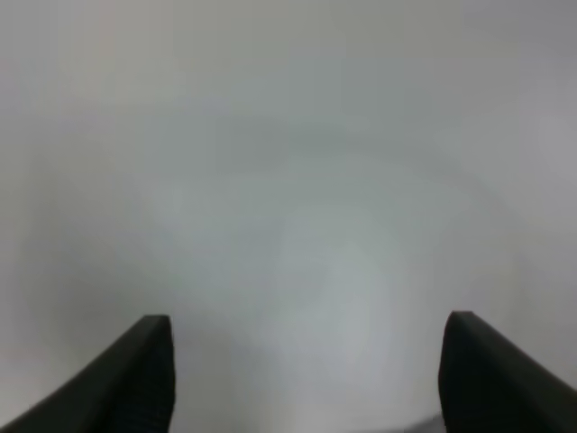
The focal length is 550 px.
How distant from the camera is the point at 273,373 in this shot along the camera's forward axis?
28.4 centimetres

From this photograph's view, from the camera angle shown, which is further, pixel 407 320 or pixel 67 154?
pixel 407 320

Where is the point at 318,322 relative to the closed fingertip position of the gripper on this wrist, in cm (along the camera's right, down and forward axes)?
(0.9, 2.1, 15.0)

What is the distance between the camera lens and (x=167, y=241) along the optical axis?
9.64 inches

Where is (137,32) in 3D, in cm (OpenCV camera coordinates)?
(-5.6, -6.7, 19.8)

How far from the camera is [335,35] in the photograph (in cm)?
20.7

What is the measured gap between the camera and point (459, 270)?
0.27 meters

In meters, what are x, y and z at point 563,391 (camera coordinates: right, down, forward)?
(0.043, 0.028, 0.089)

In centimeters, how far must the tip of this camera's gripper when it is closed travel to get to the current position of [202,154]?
12.3

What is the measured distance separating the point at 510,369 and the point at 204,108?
0.504 feet

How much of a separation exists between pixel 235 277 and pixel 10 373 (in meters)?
0.12

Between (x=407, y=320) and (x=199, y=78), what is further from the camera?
(x=407, y=320)

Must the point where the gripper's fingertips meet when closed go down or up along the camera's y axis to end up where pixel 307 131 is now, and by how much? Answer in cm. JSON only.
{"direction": "up", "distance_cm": 6.7}

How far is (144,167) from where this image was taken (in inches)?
8.87

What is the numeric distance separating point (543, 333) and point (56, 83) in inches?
10.07

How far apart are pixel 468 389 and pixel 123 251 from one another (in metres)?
0.17

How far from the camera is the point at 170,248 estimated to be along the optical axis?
24.7 centimetres

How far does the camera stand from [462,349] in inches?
4.66

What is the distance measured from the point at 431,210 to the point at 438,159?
2.5 centimetres

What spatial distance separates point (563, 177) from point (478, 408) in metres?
0.17

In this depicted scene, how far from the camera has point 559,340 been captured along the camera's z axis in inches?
11.33

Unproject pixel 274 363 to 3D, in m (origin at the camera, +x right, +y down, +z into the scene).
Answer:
(-0.010, 0.074, 0.282)

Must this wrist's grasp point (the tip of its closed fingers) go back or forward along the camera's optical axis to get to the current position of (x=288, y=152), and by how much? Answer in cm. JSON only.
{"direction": "forward", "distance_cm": 10.5}

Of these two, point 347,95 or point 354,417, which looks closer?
point 347,95

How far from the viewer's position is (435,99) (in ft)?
0.74
